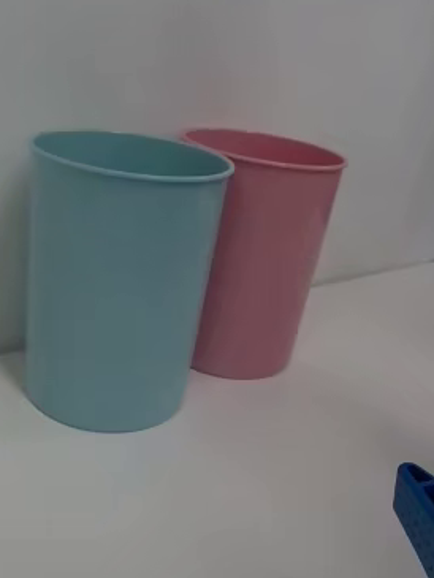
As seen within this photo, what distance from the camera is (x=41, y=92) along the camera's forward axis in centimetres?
53.3

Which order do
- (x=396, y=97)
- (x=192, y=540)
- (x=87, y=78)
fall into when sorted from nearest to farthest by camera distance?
(x=192, y=540), (x=87, y=78), (x=396, y=97)

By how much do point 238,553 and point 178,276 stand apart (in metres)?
0.203

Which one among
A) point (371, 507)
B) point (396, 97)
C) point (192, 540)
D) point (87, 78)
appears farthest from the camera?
point (396, 97)

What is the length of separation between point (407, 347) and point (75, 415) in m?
0.429

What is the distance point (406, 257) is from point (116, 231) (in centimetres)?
69.6

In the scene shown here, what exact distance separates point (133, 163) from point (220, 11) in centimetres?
18.1

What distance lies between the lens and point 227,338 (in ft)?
2.010

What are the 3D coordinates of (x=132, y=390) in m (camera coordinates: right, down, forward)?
(-0.070, 0.083, 0.503)

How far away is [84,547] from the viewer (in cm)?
39.1

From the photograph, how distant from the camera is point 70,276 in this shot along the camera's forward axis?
0.461m

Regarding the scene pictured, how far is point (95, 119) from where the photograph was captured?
0.577 m

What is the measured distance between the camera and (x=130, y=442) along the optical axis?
508mm

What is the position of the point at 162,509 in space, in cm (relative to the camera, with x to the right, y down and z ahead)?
(-3.9, 15.8, 43.9)

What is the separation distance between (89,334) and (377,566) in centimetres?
26.5

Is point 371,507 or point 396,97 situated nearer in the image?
point 371,507

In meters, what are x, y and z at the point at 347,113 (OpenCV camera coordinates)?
(0.162, -0.219, 0.800)

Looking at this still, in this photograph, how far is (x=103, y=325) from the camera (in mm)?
473

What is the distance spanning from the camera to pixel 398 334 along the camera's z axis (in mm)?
791

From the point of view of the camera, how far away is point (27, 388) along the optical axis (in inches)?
20.93

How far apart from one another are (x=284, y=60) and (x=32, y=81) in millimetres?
298

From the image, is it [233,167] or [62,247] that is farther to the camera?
[233,167]

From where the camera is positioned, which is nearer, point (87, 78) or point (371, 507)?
point (371, 507)
